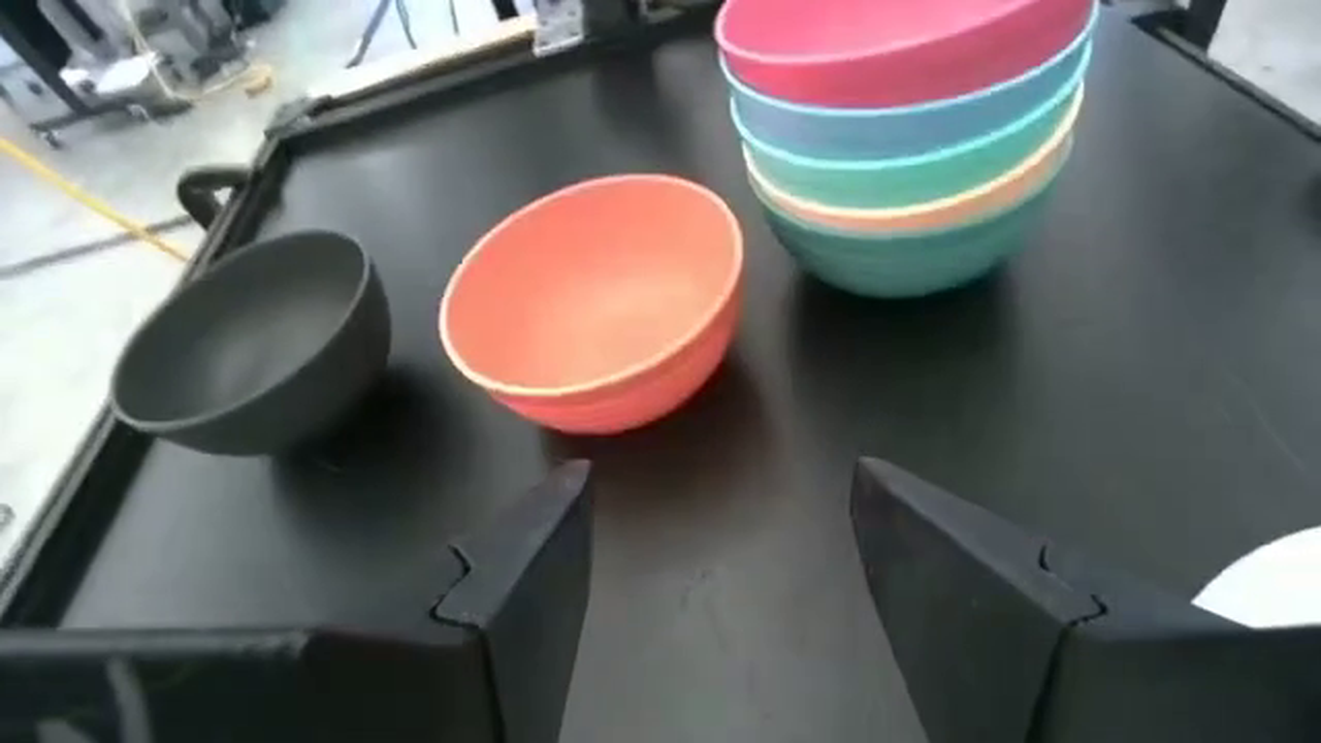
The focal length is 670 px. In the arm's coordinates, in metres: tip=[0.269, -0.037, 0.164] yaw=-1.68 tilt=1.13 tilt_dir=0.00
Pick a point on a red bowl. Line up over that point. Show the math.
Red bowl: at (915, 62)
Spot straight below the gripper: below the image
Error right in the image ≈ 0.074 m
Error up in the image ≈ 0.175 m
Image right, in the arm's axes = (cos(yaw), sin(yaw)) = (cos(-1.68), sin(-1.68)) = (-0.109, -0.994)
Image up, in the arm's axes = (-sin(yaw), cos(yaw)) = (0.994, -0.109)
Move = error right × image right + error up × image up = 0.074 × (-0.109, -0.994) + 0.175 × (0.994, -0.109) = (0.166, -0.093) m
Target = tip + move = (0.269, -0.037) + (0.166, -0.093) = (0.435, -0.130) m
Distance to move = √(0.166² + (-0.093)²) = 0.190 m
Lined up before the move (within 0.02 m)? 0.190 ≥ 0.02, so no
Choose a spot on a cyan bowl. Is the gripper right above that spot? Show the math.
Cyan bowl: at (806, 131)
Spot straight below the gripper: below the image
Error right in the image ≈ 0.037 m
Error up in the image ≈ 0.192 m
Image right, in the arm's axes = (cos(yaw), sin(yaw)) = (cos(-1.68), sin(-1.68)) = (-0.109, -0.994)
Image up, in the arm's axes = (-sin(yaw), cos(yaw)) = (0.994, -0.109)
Move = error right × image right + error up × image up = 0.037 × (-0.109, -0.994) + 0.192 × (0.994, -0.109) = (0.187, -0.058) m
Target = tip + move = (0.269, -0.037) + (0.187, -0.058) = (0.456, -0.095) m
Distance to move = √(0.187² + (-0.058)²) = 0.196 m
Lined up (within 0.02 m)? 0.196 ≥ 0.02, so no
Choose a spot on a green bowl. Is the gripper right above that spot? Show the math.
Green bowl: at (900, 265)
Spot straight below the gripper: below the image
Error right in the image ≈ 0.073 m
Error up in the image ≈ 0.185 m
Image right, in the arm's axes = (cos(yaw), sin(yaw)) = (cos(-1.68), sin(-1.68)) = (-0.109, -0.994)
Image up, in the arm's axes = (-sin(yaw), cos(yaw)) = (0.994, -0.109)
Move = error right × image right + error up × image up = 0.073 × (-0.109, -0.994) + 0.185 × (0.994, -0.109) = (0.176, -0.093) m
Target = tip + move = (0.269, -0.037) + (0.176, -0.093) = (0.445, -0.130) m
Distance to move = √(0.176² + (-0.093)²) = 0.199 m
Lined up (within 0.02 m)? 0.199 ≥ 0.02, so no
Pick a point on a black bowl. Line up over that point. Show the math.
Black bowl: at (254, 358)
Spot straight below the gripper: below the image
Error right in the image ≈ -0.305 m
Error up in the image ≈ 0.233 m
Image right, in the arm's axes = (cos(yaw), sin(yaw)) = (cos(-1.68), sin(-1.68)) = (-0.109, -0.994)
Image up, in the arm's axes = (-sin(yaw), cos(yaw)) = (0.994, -0.109)
Move = error right × image right + error up × image up = -0.305 × (-0.109, -0.994) + 0.233 × (0.994, -0.109) = (0.265, 0.278) m
Target = tip + move = (0.269, -0.037) + (0.265, 0.278) = (0.534, 0.241) m
Distance to move = √(0.265² + 0.278²) = 0.384 m
Lined up before the move (within 0.02 m)? 0.384 ≥ 0.02, so no
